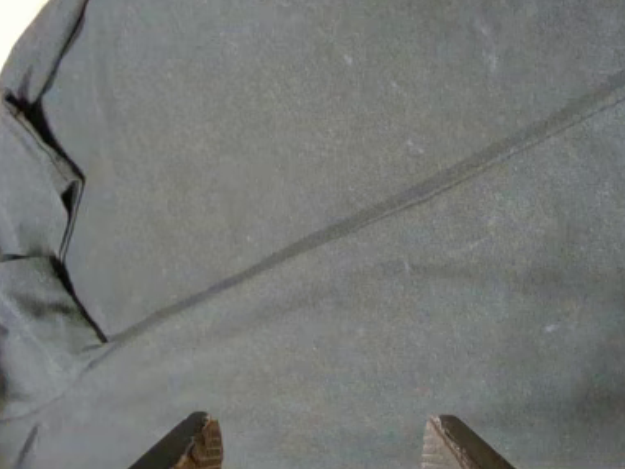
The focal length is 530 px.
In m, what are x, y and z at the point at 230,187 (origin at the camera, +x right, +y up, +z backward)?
(-0.044, 0.025, -0.287)

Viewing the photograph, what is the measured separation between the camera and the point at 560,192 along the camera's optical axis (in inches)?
7.53

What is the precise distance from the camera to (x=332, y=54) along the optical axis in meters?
0.239

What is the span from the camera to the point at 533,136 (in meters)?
0.194

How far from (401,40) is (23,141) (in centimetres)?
30.9

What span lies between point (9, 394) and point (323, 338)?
1.217 feet

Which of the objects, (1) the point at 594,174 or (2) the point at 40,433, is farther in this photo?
(2) the point at 40,433

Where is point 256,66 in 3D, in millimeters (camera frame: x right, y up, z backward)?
(-27, 83, -265)

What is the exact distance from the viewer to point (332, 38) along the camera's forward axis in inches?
9.36

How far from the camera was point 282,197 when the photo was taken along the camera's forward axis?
0.876ft

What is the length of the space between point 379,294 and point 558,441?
93mm

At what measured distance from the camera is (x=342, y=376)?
26.1cm

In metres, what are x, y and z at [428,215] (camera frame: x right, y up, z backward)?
(0.049, 0.008, -0.222)

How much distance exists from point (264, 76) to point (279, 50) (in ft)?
0.048

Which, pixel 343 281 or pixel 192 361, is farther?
pixel 192 361

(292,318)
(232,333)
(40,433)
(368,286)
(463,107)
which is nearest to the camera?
(463,107)

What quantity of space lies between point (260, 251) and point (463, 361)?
117mm

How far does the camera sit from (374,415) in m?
0.252

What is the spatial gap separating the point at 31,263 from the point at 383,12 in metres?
0.311

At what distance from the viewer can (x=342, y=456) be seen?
0.866 ft

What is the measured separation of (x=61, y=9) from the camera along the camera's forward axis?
350 mm

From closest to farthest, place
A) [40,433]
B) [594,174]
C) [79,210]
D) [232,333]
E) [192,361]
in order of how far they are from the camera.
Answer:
[594,174] < [232,333] < [192,361] < [79,210] < [40,433]
